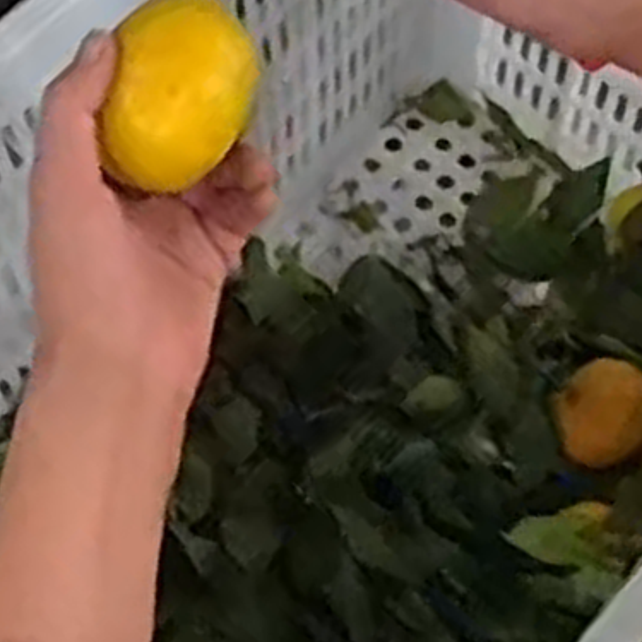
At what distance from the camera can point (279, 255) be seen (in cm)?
81.4

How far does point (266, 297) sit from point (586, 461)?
205 mm

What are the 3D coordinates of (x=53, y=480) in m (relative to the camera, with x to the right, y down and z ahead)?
(-0.081, 0.048, 0.415)

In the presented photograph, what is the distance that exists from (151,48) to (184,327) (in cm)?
9.0

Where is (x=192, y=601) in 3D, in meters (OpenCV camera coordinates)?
(-0.063, 0.137, 0.662)

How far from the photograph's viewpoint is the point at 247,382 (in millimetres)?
752

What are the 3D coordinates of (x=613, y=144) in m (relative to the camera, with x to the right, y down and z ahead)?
(0.171, -0.103, 0.805)

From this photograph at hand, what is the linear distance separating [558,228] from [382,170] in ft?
0.377

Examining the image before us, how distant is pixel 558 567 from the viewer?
2.202 ft

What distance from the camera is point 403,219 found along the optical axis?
837mm

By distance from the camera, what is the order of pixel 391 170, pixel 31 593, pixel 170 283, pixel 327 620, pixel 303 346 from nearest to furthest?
pixel 31 593
pixel 170 283
pixel 327 620
pixel 303 346
pixel 391 170

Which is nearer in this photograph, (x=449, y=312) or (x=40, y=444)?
(x=40, y=444)

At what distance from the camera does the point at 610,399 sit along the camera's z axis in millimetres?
727

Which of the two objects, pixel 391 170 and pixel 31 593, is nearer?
pixel 31 593

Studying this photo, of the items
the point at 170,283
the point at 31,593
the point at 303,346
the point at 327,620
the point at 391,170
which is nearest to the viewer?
the point at 31,593

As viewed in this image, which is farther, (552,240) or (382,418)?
(552,240)

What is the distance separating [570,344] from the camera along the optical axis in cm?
76.3

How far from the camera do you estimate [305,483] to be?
698 millimetres

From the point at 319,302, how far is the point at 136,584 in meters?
0.392

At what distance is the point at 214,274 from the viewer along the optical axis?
48.6cm

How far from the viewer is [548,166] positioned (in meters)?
0.847

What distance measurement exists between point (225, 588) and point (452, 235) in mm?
276

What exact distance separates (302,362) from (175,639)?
0.185 meters
